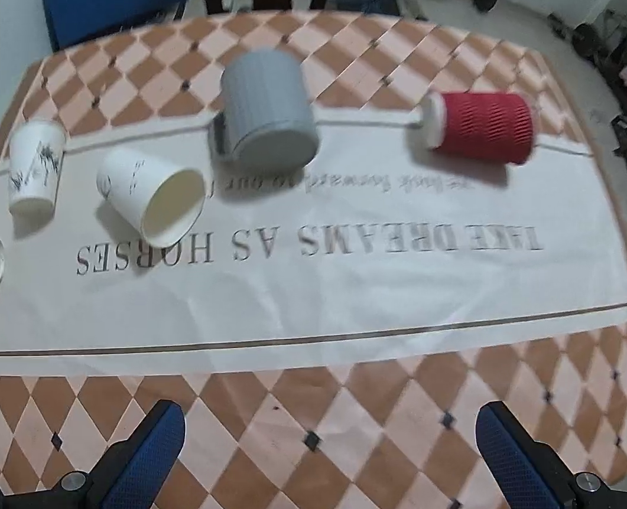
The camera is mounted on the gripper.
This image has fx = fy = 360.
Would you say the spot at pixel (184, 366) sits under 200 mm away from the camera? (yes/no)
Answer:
No.
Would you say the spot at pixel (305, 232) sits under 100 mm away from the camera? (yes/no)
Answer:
No.
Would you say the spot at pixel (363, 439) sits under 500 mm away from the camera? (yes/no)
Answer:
Yes.
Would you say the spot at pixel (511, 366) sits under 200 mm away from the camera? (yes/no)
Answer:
No.
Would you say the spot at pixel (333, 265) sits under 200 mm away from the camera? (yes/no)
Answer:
No.
